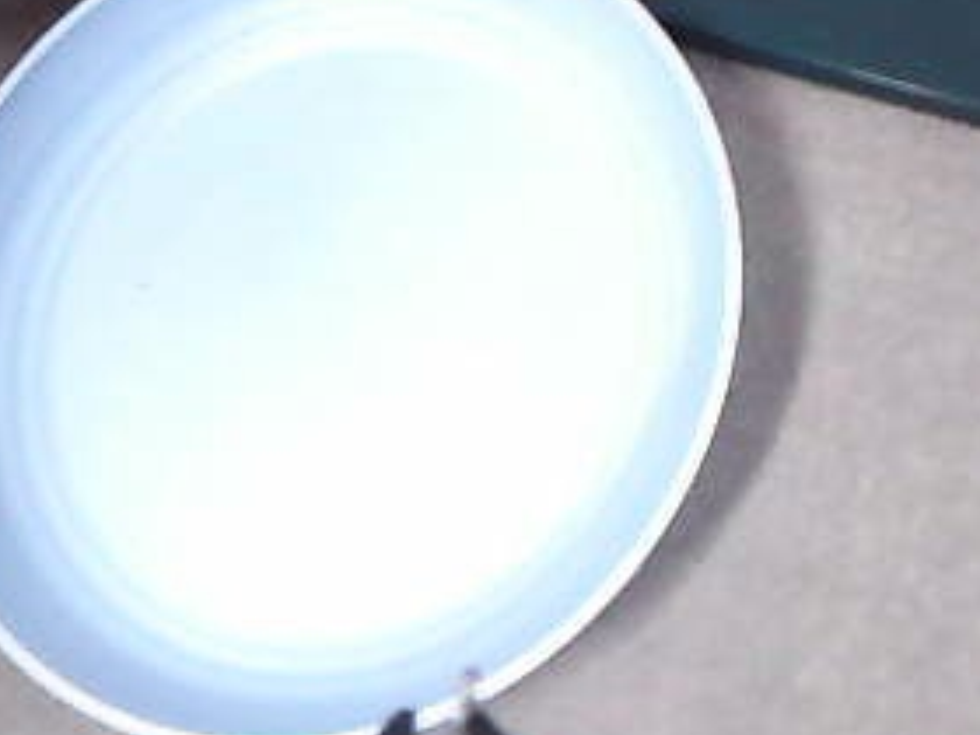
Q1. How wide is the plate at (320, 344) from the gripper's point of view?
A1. The plate at (320, 344): about 199 millimeters.

